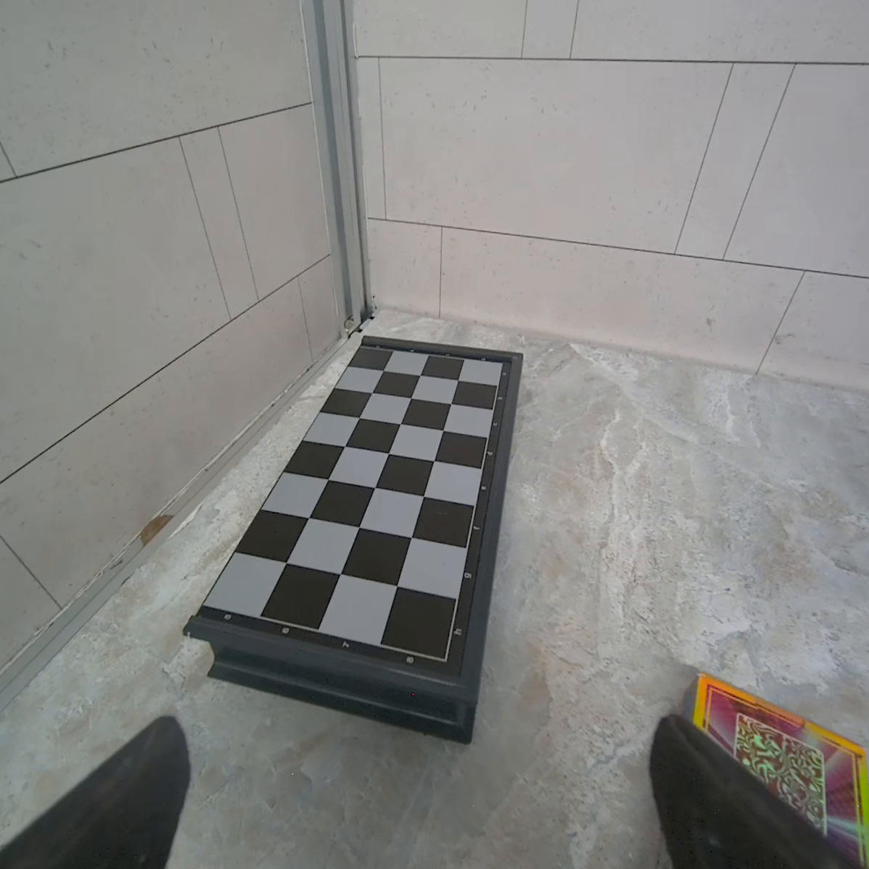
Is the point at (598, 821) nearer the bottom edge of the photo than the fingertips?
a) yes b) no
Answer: a
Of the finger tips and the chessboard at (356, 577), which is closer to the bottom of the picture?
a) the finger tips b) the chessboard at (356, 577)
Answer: a
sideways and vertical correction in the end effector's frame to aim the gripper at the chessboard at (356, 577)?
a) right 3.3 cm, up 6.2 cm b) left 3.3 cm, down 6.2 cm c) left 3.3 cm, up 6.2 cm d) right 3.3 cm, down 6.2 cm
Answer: b
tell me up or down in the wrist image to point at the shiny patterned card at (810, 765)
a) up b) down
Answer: b
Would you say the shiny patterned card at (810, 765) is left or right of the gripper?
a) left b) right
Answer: b
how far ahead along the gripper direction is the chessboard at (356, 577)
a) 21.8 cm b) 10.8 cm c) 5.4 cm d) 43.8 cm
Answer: b
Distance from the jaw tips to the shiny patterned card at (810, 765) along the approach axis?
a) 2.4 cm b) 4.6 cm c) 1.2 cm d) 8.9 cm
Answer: b
